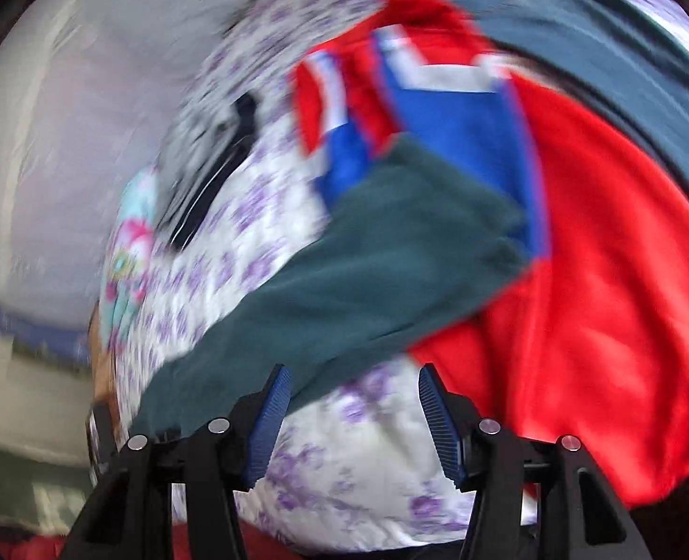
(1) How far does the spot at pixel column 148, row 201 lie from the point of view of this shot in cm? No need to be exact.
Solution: 65 centimetres
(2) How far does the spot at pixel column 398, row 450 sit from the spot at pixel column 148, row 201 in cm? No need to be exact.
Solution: 83 centimetres
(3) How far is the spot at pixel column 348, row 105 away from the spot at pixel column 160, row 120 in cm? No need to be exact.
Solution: 73 centimetres
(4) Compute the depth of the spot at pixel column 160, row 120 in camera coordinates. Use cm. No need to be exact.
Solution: 62 centimetres
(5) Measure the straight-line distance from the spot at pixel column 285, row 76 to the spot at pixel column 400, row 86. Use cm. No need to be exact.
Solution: 30 centimetres
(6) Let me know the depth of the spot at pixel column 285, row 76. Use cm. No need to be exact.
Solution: 39 centimetres
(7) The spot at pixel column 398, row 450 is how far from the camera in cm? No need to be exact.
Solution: 13 centimetres
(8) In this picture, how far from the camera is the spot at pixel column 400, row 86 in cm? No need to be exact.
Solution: 19 centimetres
